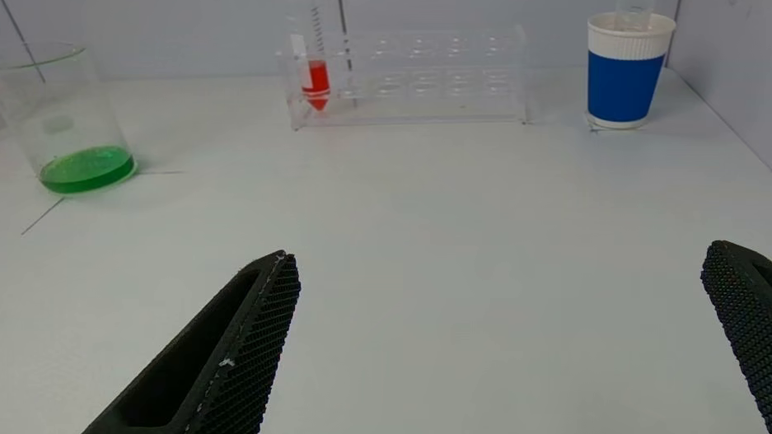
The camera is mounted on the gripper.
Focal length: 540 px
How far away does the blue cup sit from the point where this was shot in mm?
Looks like 467 millimeters.

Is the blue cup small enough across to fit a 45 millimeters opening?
no

